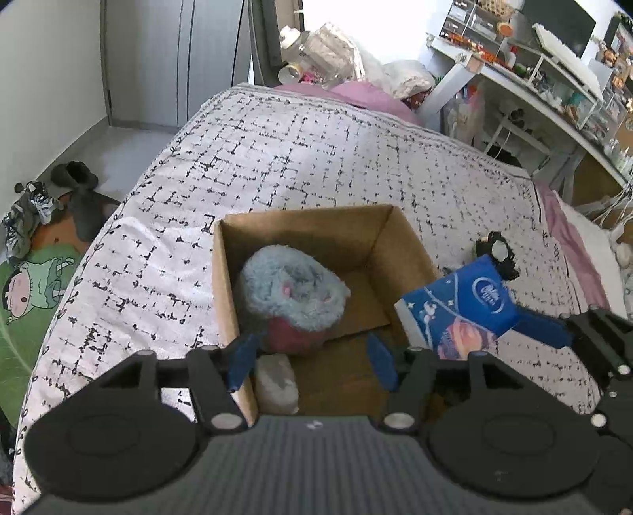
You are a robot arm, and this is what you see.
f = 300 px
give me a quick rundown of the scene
A bedroom seen from above a bed with a black-on-white patterned cover. An open cardboard box with soft items sits on it, and two black grippers with blue tips reach in, the right one by a blue packet. A cluttered desk is at the back right, and shoes are on the floor at the left.

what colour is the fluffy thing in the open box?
Light grey-blue, with pinkish red below

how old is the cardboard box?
Can't tell the box's age from a photo.

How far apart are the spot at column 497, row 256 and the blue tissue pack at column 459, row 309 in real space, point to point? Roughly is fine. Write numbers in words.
nine inches

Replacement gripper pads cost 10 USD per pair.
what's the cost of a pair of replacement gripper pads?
10 USD

